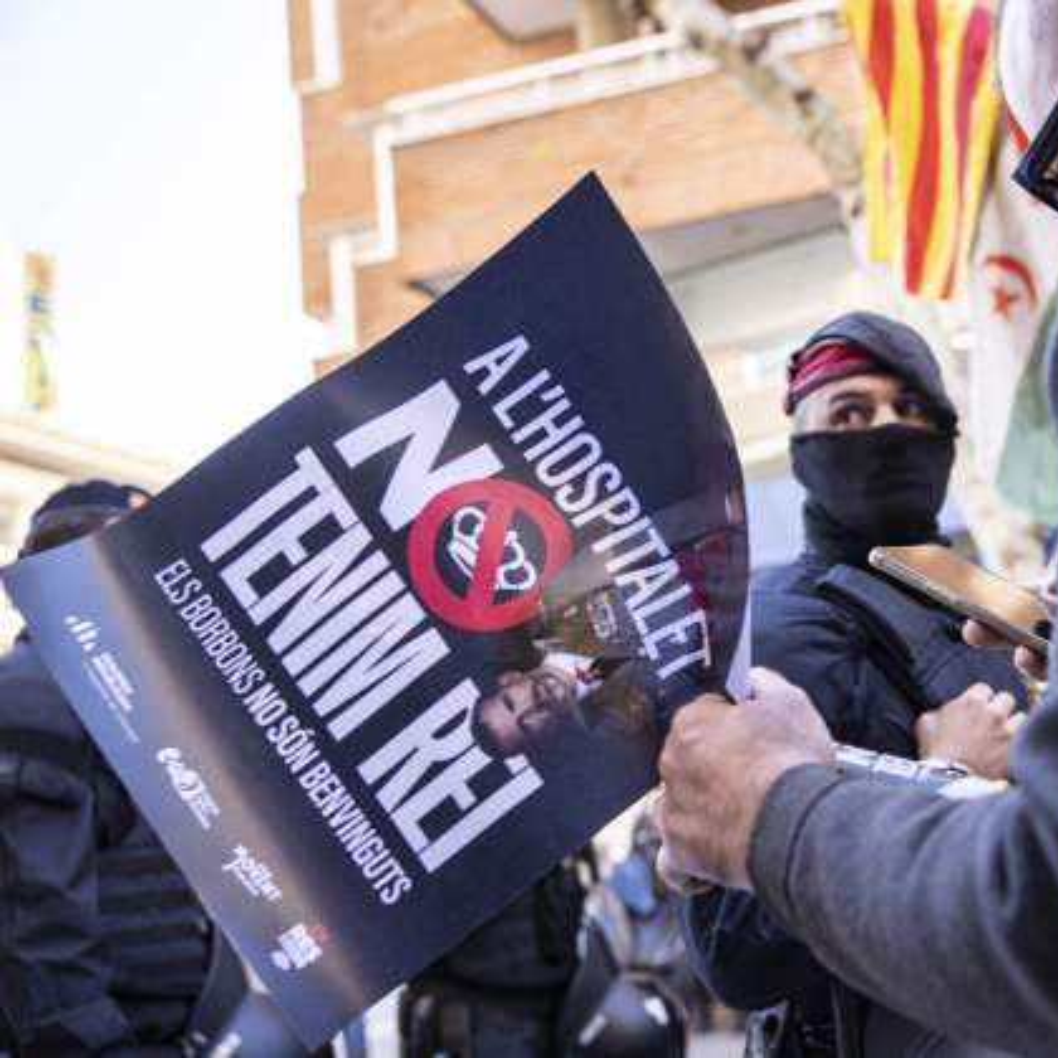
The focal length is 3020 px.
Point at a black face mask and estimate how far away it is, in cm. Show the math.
Pixel: (877, 479)
Edges: (794, 467), (945, 492)
Size in pixels = sqrt((945 - 794)^2 + (492 - 467)^2) = 153 px
Actual size ≈ 15.9 cm
Depth = focal length * actual size / size in pixels = 3020 * 15.9 / 153 = 313.8 cm
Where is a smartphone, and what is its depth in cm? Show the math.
Pixel: (968, 590)
Edges: (875, 547), (1049, 631)
Size in pixels = sqrt((1049 - 875)^2 + (631 - 547)^2) = 193 px
Actual size ≈ 14.1 cm
Depth = focal length * actual size / size in pixels = 3020 * 14.1 / 193 = 220.6 cm
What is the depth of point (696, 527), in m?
2.008
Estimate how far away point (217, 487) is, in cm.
207.8
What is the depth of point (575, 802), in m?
2.054
